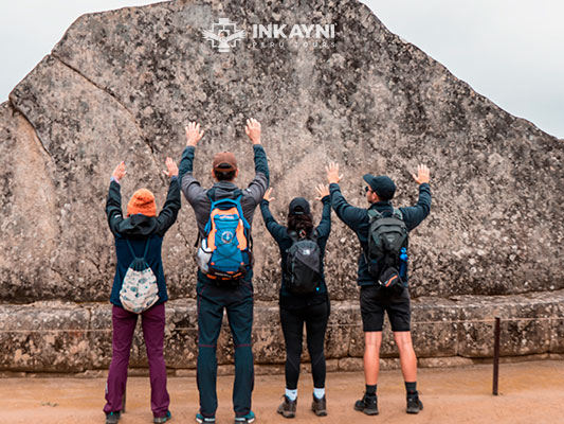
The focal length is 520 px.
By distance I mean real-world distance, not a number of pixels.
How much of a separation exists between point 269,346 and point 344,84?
2788 mm

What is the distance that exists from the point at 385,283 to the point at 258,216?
2095 millimetres

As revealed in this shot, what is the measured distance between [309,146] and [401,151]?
3.18 feet

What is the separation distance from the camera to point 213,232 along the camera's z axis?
132 inches

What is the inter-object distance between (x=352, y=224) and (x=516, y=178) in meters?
2.66

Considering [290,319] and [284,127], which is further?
[284,127]

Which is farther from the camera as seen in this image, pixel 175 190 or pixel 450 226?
pixel 450 226

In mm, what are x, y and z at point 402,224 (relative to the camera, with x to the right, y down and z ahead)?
(841, 84, 3600)

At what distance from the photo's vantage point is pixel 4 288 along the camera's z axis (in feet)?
16.7

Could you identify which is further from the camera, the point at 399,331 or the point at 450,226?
the point at 450,226

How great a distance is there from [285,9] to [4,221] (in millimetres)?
3551

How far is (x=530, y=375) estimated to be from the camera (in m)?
4.59

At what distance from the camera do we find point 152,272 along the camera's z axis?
349cm

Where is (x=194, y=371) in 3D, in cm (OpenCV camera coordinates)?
(-80, 146, 484)

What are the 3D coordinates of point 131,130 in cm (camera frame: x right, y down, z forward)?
(-151, -81, 532)

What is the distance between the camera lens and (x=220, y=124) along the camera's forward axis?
536 cm

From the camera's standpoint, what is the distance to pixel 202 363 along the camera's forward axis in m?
3.38

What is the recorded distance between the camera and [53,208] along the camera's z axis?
521 centimetres

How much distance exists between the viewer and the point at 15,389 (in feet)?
14.7

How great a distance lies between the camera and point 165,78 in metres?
5.38

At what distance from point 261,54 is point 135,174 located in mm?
1793
